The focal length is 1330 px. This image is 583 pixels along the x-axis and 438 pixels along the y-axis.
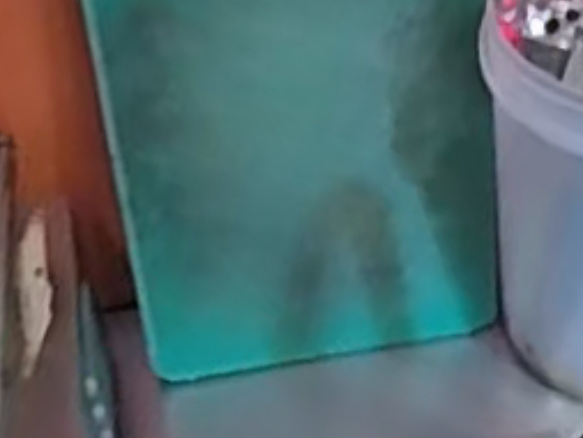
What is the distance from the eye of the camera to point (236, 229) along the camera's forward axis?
710 millimetres

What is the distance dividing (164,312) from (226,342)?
0.042 meters

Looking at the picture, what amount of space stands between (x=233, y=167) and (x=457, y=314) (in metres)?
0.163

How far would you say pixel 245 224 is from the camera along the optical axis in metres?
0.711

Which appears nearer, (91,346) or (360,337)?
(91,346)

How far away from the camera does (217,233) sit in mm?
709

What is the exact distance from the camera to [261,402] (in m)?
0.767

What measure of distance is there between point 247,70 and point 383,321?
176mm

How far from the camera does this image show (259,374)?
0.760 metres

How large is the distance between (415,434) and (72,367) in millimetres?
239

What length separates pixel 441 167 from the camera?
69.9 cm

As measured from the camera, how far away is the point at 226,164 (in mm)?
688

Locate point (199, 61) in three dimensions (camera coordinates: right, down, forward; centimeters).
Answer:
(-4.5, -7.7, 64.6)

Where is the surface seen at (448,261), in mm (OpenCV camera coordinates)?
(87, 24, 735)

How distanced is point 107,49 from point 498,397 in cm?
31.8

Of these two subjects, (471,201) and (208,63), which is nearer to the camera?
(208,63)

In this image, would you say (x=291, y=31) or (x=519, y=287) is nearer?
(x=291, y=31)

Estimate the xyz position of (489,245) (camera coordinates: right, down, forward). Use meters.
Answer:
(0.109, 0.015, 0.728)

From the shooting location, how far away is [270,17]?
64.0 centimetres

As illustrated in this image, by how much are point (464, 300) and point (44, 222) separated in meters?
0.237

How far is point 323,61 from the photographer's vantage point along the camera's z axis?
65.8cm
